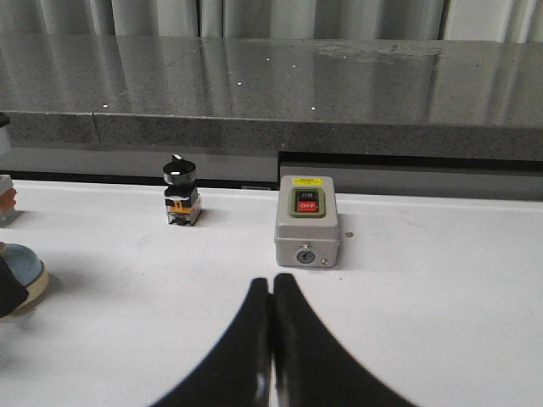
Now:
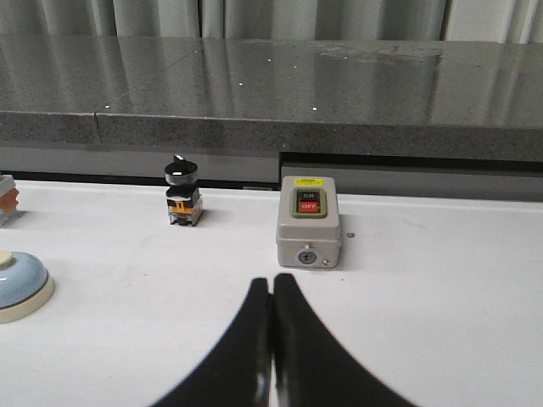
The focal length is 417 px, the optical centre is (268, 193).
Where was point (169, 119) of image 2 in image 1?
[167, 119]
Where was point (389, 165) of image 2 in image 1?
[388, 165]
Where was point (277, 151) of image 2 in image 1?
[276, 150]
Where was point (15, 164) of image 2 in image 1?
[13, 164]
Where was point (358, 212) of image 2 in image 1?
[357, 211]
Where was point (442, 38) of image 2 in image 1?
[440, 37]
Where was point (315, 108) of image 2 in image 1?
[313, 108]
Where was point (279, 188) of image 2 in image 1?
[278, 188]
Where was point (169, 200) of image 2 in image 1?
[167, 200]
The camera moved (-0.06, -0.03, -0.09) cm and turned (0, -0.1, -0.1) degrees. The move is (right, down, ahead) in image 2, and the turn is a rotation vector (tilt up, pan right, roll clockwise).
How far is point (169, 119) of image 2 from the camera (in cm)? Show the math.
In image 1: (167, 119)
Lens distortion: small
Corrected for the turn = (167, 119) rotated by (0, 0.1, 0.1) degrees = (168, 119)
Disparity in x = 168 - 169 = -1 px, too small to triangulate
Estimated depth: about 49.3 cm
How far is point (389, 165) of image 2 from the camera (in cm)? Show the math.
In image 1: (388, 165)
Lens distortion: small
Corrected for the turn = (388, 165) rotated by (0, 0.1, 0.1) degrees = (389, 165)
Disparity in x = 389 - 389 = 0 px, too small to triangulate
Estimated depth: about 51.3 cm
